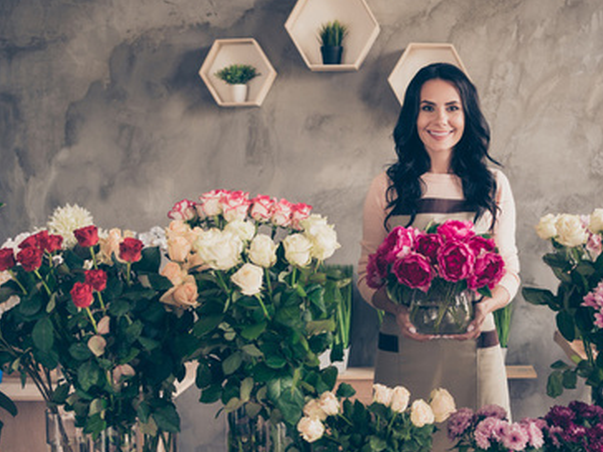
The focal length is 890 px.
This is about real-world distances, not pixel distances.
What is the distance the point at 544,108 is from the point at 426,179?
73.7 inches

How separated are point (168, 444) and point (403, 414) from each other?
0.52 meters

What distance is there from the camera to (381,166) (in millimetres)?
4239

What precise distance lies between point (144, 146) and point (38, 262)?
2.99m

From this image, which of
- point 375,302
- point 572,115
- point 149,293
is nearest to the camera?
point 149,293

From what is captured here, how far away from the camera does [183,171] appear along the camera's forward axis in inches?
173

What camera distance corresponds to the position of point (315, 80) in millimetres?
4290

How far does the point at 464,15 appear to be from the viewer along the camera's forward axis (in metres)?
4.15

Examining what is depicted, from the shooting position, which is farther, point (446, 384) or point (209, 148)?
point (209, 148)

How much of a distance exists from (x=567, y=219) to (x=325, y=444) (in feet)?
1.90

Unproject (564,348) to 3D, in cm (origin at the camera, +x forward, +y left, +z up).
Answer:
(380, -115, -54)

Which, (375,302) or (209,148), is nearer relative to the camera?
(375,302)

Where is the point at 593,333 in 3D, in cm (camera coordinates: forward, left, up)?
(153, -52, -19)

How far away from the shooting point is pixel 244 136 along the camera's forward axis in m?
4.35

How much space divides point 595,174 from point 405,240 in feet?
9.16

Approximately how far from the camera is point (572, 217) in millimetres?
1555

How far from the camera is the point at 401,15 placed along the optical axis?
4.19 meters

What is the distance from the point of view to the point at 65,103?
175 inches

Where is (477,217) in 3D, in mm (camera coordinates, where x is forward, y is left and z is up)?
(2384, -477, 23)

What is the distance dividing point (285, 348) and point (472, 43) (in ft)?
9.75

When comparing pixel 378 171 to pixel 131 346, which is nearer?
pixel 131 346

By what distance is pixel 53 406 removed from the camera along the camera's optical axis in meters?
1.58

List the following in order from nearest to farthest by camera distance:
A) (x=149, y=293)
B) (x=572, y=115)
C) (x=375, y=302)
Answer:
(x=149, y=293)
(x=375, y=302)
(x=572, y=115)
